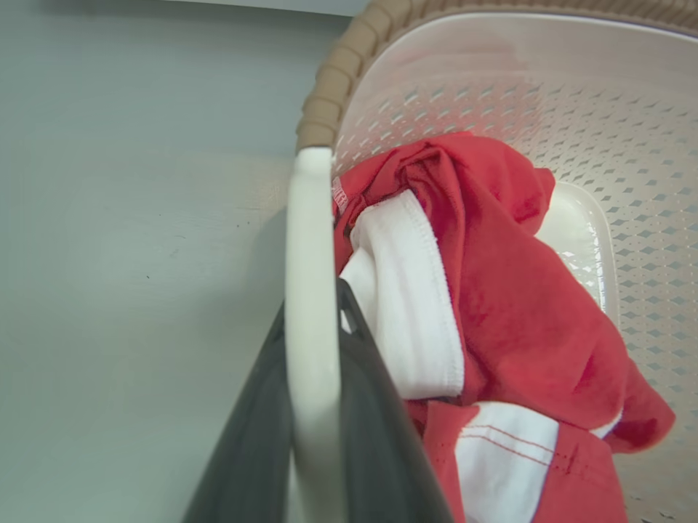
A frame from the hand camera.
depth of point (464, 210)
About 14.6 cm.
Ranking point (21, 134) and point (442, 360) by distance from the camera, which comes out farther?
Point (21, 134).
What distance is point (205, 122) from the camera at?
About 22.5 cm.
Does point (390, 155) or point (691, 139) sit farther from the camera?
Point (691, 139).
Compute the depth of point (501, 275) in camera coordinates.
About 14.2 cm.
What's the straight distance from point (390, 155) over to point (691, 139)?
About 19.5 cm.
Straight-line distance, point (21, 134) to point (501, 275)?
About 27.4 cm.
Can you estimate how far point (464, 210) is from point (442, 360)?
About 6.0 cm.
